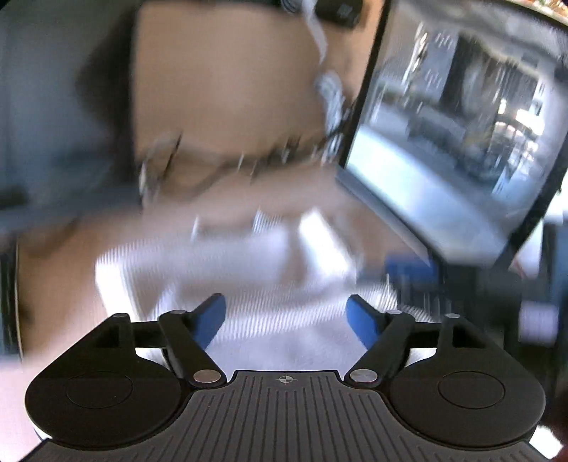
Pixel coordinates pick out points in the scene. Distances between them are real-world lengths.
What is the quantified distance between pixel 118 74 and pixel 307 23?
1.126 ft

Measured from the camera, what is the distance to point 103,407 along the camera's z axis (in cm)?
3.9

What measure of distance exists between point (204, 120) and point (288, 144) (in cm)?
14.3

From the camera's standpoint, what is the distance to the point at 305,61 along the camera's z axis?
1.272 feet

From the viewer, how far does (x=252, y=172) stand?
0.44m

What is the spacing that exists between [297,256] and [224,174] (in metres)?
0.21

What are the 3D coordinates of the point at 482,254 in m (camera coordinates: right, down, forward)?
(0.254, 0.028, 0.273)

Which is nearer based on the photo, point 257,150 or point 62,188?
point 62,188

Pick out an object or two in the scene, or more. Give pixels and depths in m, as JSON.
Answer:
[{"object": "small round crosshair symbol", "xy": [287, 379], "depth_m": 0.059}]

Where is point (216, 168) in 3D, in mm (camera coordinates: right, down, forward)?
(-118, -109, 429)

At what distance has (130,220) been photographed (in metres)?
0.31

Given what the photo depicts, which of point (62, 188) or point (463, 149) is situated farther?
point (463, 149)

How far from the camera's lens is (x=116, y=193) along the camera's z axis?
187 millimetres

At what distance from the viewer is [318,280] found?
0.27 m

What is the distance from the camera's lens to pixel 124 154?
176 mm

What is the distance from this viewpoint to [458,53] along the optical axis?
234 millimetres

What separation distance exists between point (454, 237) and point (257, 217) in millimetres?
276

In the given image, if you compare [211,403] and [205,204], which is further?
[205,204]
